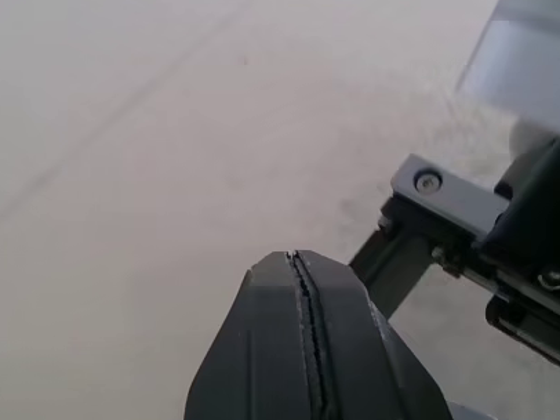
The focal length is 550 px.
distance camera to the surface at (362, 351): 7 cm
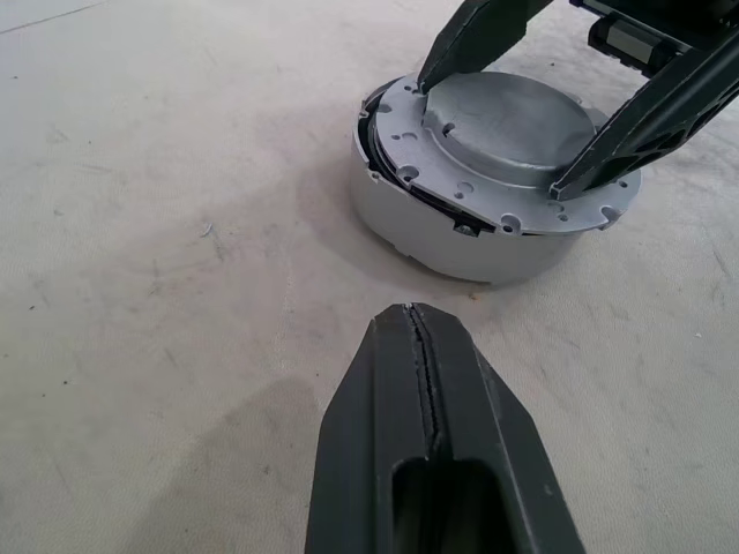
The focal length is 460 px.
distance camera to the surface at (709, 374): 16 cm
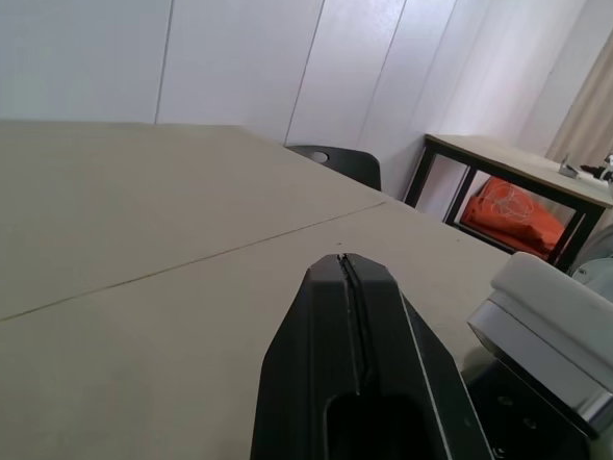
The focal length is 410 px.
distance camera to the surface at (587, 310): 10 cm
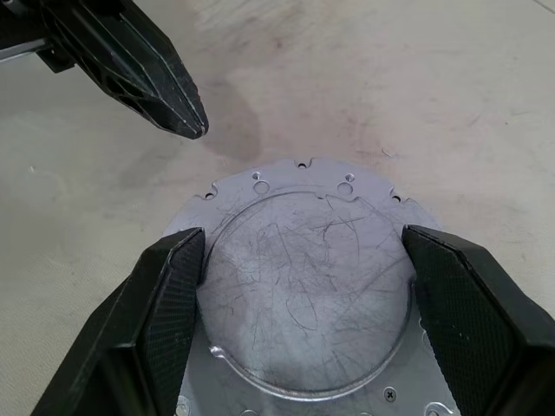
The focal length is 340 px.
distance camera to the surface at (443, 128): 18 cm
